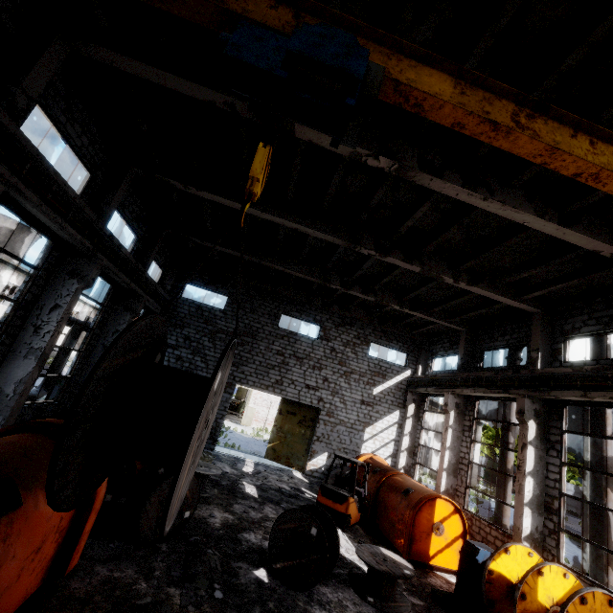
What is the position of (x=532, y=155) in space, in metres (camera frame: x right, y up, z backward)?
(3.20, 2.14, -4.34)

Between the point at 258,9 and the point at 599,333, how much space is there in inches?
547

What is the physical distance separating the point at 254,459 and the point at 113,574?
1531 centimetres

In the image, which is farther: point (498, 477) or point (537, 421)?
point (498, 477)

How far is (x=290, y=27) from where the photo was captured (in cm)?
396

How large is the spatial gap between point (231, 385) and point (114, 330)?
7303 mm

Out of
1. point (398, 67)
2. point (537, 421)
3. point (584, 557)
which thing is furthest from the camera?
point (584, 557)

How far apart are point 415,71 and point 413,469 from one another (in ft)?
66.4

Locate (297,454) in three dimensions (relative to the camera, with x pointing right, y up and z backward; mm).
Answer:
(-562, -9143, -18938)

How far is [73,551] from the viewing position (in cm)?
537

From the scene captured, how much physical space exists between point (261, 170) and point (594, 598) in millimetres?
9702

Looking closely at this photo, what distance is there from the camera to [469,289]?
41.9ft

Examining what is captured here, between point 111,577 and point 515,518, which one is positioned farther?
point 515,518

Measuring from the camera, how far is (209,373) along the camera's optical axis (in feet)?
60.8

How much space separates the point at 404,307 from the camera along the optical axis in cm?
1678

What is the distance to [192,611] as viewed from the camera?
5512 mm

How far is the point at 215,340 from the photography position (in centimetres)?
1906

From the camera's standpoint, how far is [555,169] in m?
4.44

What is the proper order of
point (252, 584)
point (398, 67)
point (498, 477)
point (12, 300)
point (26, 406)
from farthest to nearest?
point (498, 477)
point (26, 406)
point (12, 300)
point (252, 584)
point (398, 67)

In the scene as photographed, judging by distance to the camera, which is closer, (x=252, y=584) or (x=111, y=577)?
(x=111, y=577)

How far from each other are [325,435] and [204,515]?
34.8ft

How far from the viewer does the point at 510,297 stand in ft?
41.6

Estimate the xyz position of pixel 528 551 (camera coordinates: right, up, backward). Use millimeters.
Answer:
(5581, -6160, -7715)
